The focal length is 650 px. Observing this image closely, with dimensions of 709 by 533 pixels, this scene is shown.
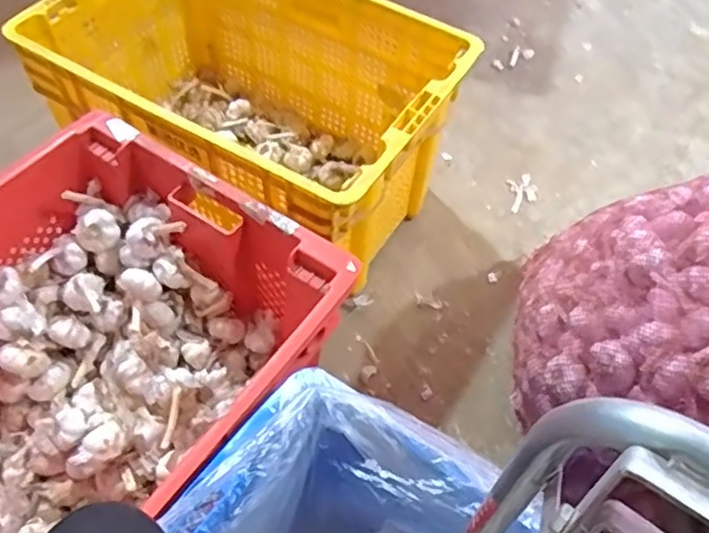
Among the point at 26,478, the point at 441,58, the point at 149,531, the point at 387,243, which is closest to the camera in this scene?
the point at 149,531

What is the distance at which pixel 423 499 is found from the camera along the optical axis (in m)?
0.594

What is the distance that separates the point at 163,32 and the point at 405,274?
612mm

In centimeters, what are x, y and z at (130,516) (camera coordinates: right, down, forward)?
(-14.3, 16.1, 41.2)

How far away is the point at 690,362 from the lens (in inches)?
24.36

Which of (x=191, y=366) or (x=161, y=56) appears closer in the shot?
(x=191, y=366)

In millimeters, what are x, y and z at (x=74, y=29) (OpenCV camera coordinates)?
(-432, -366, 1031)

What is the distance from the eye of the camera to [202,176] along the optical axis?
0.799m

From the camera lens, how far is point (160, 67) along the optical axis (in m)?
1.234

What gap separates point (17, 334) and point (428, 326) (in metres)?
0.604

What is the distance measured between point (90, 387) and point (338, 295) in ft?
1.240

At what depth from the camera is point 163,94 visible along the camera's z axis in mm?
1266

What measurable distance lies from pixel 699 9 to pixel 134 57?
1451mm

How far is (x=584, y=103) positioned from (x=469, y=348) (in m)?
0.691

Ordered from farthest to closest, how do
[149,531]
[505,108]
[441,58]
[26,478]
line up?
[505,108]
[441,58]
[26,478]
[149,531]

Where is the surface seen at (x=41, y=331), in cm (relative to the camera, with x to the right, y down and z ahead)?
(-39.0, 8.2, 81.3)

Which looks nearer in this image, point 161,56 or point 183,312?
point 183,312

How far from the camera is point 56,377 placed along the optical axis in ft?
2.732

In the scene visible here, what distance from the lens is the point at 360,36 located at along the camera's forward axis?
1.158 m

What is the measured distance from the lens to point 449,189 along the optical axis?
4.101 ft

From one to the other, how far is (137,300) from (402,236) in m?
0.511

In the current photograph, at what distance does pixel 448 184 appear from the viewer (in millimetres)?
1255

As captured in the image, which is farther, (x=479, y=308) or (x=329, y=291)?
(x=479, y=308)
